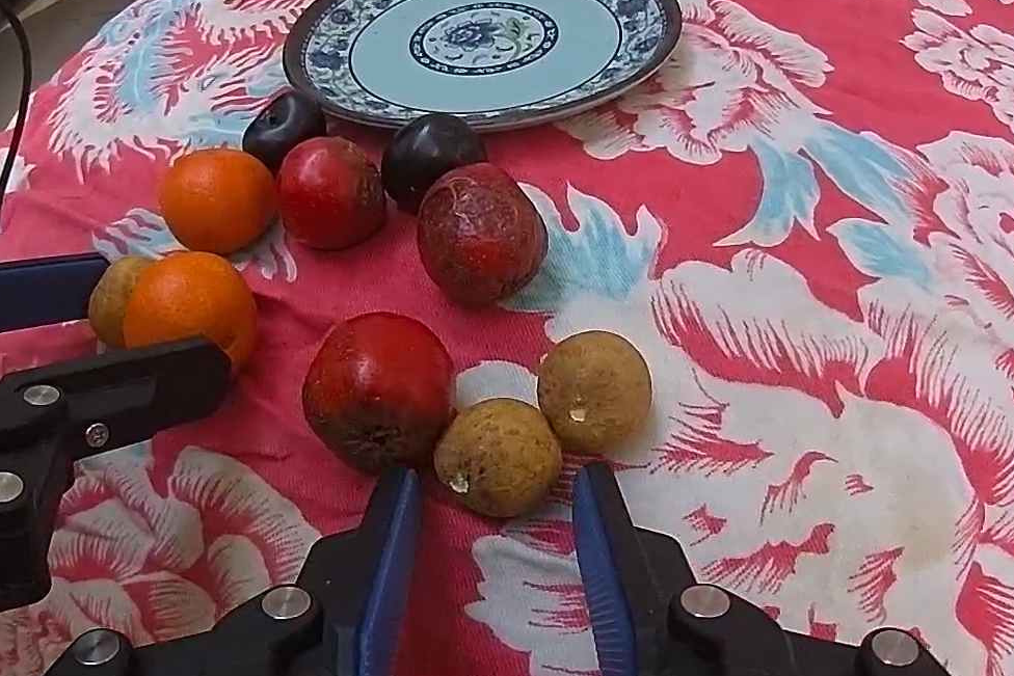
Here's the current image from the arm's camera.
On which side should I place a label so it sits over the red flowered cloth at [881, 232], left or right?
right
Suppose I mirror this picture across its horizontal axis. Would the red flowered cloth at [881, 232] then appear on the left or right?
right
